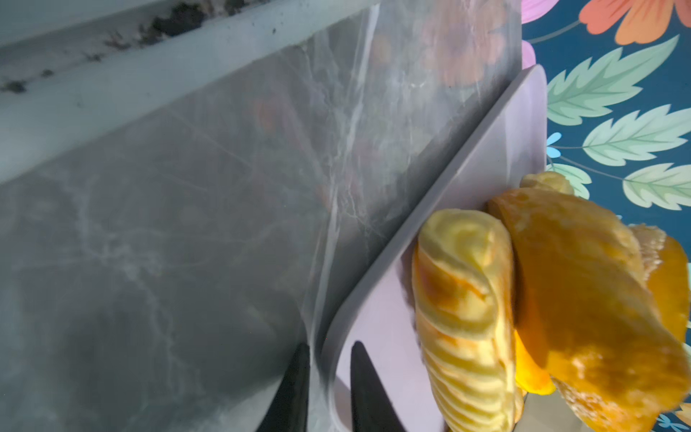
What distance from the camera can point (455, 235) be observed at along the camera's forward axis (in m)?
0.098

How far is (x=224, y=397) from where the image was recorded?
7.8 centimetres

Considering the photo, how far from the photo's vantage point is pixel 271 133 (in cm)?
7.6

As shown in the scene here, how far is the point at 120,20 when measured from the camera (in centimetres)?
5.5

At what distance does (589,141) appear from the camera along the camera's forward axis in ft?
0.729

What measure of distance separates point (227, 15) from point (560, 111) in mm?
290

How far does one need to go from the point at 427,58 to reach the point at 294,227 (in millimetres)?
102

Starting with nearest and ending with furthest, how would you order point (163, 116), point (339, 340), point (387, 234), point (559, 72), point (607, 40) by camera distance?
point (163, 116)
point (339, 340)
point (387, 234)
point (607, 40)
point (559, 72)

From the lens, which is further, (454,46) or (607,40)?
(607,40)

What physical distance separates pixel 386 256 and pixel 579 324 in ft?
0.239

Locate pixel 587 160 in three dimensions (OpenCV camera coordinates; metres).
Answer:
(0.245, -0.052, 0.231)

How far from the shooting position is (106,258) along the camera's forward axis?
0.056 m

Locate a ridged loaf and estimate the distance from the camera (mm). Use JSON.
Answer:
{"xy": [463, 306], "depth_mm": 88}

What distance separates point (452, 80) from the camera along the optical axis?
5.29 inches

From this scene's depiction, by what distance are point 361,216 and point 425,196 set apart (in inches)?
1.77

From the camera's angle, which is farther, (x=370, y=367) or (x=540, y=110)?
(x=540, y=110)

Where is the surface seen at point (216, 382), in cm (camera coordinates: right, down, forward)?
(-3.6, 4.8, 7.5)

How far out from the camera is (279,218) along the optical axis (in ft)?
0.266
